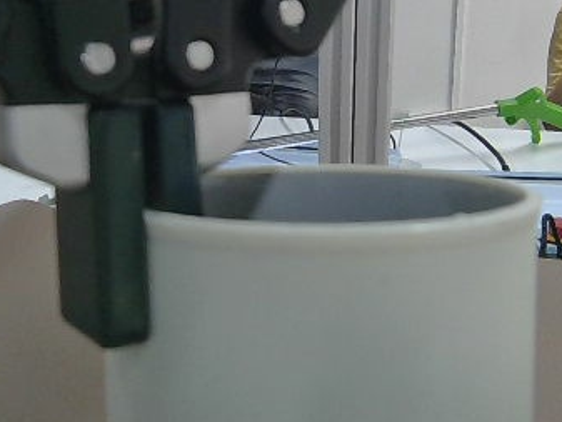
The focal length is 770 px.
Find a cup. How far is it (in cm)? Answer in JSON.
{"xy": [332, 369], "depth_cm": 12.2}
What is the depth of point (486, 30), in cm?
251.3
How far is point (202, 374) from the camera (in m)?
0.129
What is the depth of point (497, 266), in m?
0.128
